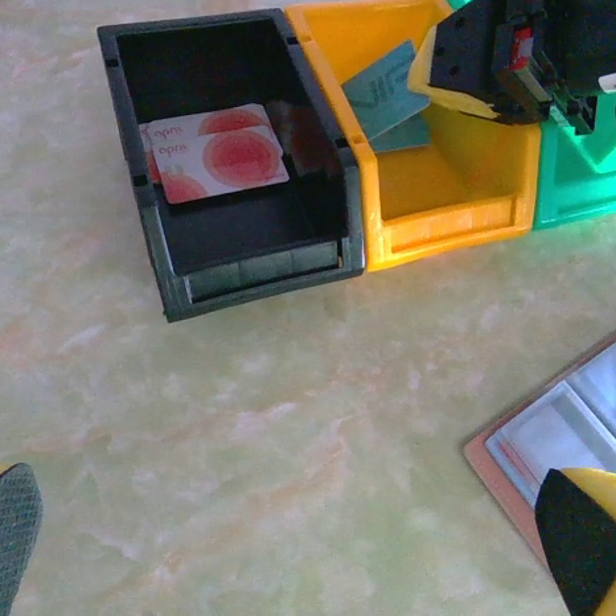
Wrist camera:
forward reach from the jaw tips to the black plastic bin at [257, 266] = 19.4 cm.
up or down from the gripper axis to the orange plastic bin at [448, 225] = Down.
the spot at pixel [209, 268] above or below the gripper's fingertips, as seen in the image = Above.
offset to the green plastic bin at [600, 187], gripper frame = 20.8 cm right, then 3.1 cm down, then 27.5 cm forward.
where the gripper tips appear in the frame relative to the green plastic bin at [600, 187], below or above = Below.
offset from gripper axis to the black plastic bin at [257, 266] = 1.9 cm left, then 5.4 cm down.
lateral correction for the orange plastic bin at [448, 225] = Right.
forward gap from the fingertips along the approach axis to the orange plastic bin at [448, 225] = 23.6 cm.
